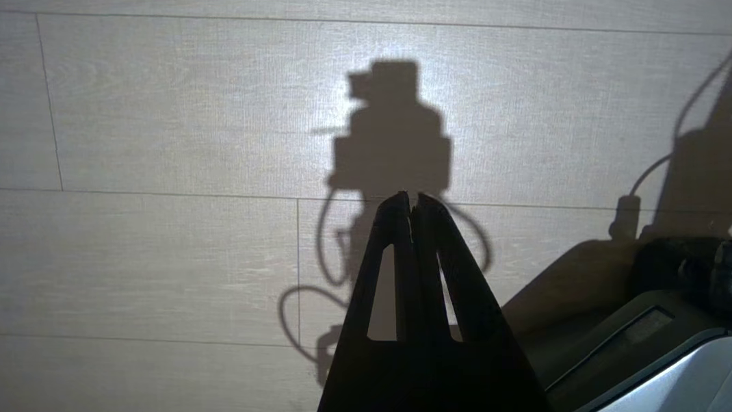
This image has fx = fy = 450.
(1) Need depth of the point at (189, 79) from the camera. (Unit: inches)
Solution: ~20.0 in
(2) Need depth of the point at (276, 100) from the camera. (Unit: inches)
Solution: ~20.1 in
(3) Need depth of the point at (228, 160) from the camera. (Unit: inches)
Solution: ~20.7 in
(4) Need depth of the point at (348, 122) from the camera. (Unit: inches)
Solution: ~20.2 in
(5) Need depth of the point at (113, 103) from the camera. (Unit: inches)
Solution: ~20.4 in
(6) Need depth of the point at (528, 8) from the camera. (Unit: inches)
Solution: ~19.0 in
